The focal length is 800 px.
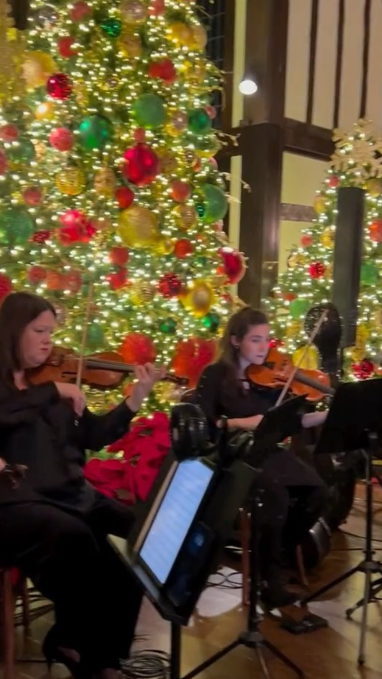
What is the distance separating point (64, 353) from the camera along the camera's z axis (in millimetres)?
3353

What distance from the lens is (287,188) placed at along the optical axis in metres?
7.04

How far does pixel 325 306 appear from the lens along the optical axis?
4205mm

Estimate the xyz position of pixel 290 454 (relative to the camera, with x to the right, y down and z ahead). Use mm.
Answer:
(450, 522, 3581)

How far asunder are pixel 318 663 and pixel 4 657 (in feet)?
3.63

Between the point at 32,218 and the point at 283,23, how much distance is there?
3.50 m

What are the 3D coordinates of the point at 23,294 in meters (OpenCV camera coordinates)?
(-0.56, -0.15, 2.66)

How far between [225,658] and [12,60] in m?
3.26

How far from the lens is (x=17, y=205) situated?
4.38 metres

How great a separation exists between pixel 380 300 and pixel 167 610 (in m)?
5.01

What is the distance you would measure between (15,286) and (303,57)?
3935 millimetres

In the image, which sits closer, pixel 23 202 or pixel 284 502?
pixel 284 502

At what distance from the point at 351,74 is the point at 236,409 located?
5.26 m

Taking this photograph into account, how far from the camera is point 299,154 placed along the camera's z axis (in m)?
7.10

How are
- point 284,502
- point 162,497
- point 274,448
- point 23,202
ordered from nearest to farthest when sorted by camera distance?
point 162,497 < point 274,448 < point 284,502 < point 23,202

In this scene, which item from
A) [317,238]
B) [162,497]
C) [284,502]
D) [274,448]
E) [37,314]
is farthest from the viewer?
[317,238]

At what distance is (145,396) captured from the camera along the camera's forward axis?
115 inches

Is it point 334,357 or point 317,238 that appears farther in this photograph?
point 317,238

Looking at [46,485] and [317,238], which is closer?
[46,485]

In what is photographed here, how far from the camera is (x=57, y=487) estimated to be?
2.65 meters

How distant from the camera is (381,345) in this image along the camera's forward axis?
20.4ft

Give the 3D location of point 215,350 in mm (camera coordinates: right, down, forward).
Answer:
(147, 65, 4809)

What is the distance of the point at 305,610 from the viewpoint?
3299 millimetres
